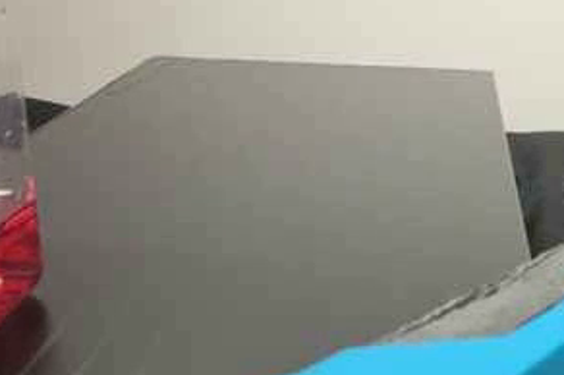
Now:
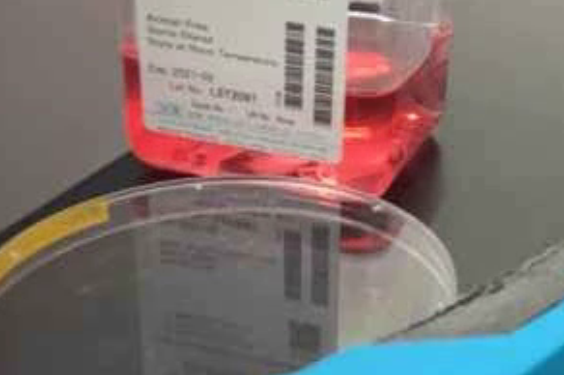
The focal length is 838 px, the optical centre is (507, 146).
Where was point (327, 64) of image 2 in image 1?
out of view
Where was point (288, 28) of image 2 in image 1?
out of view
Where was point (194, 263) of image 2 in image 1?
out of view
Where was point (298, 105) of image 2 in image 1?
out of view
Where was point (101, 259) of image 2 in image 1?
out of view
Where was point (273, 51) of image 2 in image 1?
out of view
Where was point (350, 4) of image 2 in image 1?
out of view
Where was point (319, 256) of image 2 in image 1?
out of view
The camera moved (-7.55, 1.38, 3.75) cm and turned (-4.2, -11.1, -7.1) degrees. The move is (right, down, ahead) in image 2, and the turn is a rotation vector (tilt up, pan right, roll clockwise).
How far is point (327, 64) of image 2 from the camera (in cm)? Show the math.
Same point in image 1: out of view, so can't triangulate
Depth by eye ≈ 20.0 cm
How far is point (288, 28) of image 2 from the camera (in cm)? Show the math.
Same point in image 1: out of view, so can't triangulate
Depth by eye ≈ 19.9 cm
